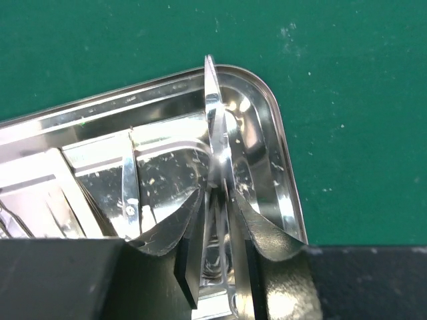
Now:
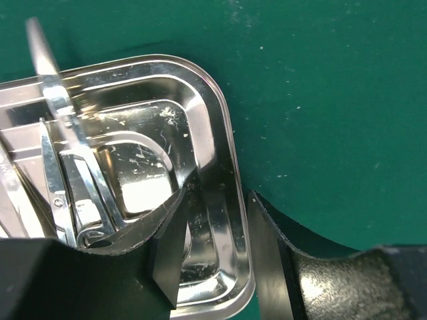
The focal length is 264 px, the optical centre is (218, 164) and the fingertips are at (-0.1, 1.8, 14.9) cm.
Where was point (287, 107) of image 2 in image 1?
[332, 125]
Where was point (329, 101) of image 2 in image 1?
[370, 119]
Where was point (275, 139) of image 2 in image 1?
[321, 155]
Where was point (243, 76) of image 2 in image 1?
[293, 98]
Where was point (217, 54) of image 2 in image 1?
[270, 79]
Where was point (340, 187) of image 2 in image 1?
[382, 201]
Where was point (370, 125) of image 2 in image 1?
[408, 142]
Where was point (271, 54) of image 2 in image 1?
[317, 79]
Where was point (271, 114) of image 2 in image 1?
[318, 132]
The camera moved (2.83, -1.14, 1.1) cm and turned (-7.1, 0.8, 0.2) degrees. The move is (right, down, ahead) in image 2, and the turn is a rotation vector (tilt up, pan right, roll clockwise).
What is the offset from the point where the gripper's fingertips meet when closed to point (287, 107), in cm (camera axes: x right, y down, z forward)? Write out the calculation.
Same point in image 1: (332, 125)
Lens distortion: small
Corrected for the turn = (332, 125) rotated by (7.1, -0.8, -0.2) degrees = (330, 91)
Parallax in x = 330 - 287 = 43 px
Pixels from centre = 330 - 218 = 112 px
Depth = (focal length * move right - pixels from centre * move ahead) / parallax = (264 * 2.83 - 112 * 1.1) / 43 = (747.12 - 123.2) / 43 = 623.92 / 43 = 14.5 cm
Right of the camera = (x - centre x) * depth / focal length = (287 - 218) * 14.5 / 264 = 3.8 cm
Down from the camera = (y - centre y) * depth / focal length = (107 - 164) * 14.5 / 264 = -3.1 cm
Offset = (right, down, depth) - fingertips = (3.8, -3.1, 14.5) - (-0.1, 1.8, 14.9) = (3.9, -4.9, -0.4) cm
Between the fingers? no
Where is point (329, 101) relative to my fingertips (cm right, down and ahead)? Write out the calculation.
Same point in image 1: (370, 119)
Lens distortion: small
Corrected for the turn = (370, 119) rotated by (7.1, -0.8, -0.2) degrees = (369, 84)
Parallax in x = 369 - 329 = 40 px
Pixels from centre = 369 - 218 = 151 px
Depth = (focal length * move right - pixels from centre * move ahead) / parallax = (264 * 2.83 - 151 * 1.1) / 40 = (747.12 - 166.1) / 40 = 581.02 / 40 = 14.5 cm
Right of the camera = (x - centre x) * depth / focal length = (329 - 218) * 14.5 / 264 = 6.1 cm
Down from the camera = (y - centre y) * depth / focal length = (101 - 164) * 14.5 / 264 = -3.5 cm
Offset = (right, down, depth) - fingertips = (6.1, -3.5, 14.5) - (-0.1, 1.8, 14.9) = (6.2, -5.3, -0.4) cm
Between the fingers? no
